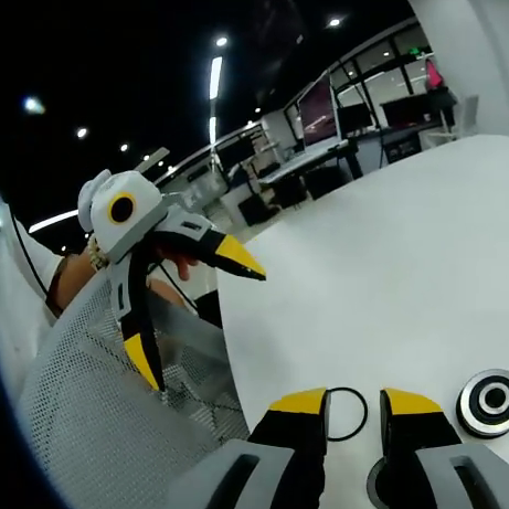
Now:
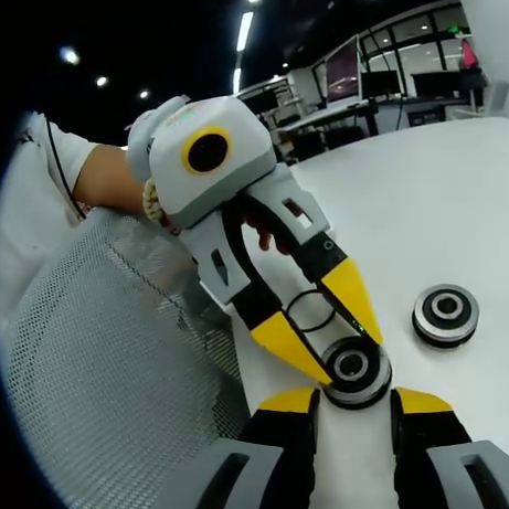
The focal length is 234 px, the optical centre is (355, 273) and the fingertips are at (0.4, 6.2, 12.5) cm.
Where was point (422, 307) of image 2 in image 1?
[469, 401]
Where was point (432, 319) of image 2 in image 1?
[479, 415]
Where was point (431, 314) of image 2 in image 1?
[478, 409]
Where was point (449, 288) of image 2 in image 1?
[493, 375]
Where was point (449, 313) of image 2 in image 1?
[498, 406]
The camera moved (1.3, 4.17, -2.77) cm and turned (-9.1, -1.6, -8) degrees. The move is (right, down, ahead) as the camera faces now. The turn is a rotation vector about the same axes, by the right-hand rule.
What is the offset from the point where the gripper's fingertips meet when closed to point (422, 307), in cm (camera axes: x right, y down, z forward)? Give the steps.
In image 1: (469, 401)
Lens distortion: too large to triangulate
Estimated depth ≈ 14.0 cm
Right of the camera = (x - centre x) * depth / focal length = (422 - 355) * 14.0 / 234 = 4.0 cm
Down from the camera = (y - centre y) * depth / focal length = (307 - 273) * 14.0 / 234 = 2.0 cm
From the fingertips = (right, down, depth) - fingertips = (4.0, 2.0, 14.0) - (0.4, 6.2, 12.5) = (3.6, -4.2, 1.5) cm
Would closing now pinch that exact spot? no
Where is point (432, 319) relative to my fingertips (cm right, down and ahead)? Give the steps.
In image 1: (479, 415)
Lens distortion: too large to triangulate
Estimated depth ≈ 13.2 cm
Right of the camera ≈ 4.6 cm
Down from the camera ≈ 2.7 cm
From the fingertips = (right, down, depth) - fingertips = (4.6, 2.7, 13.2) - (0.4, 6.2, 12.5) = (4.2, -3.5, 0.7) cm
Would closing now pinch that exact spot? no
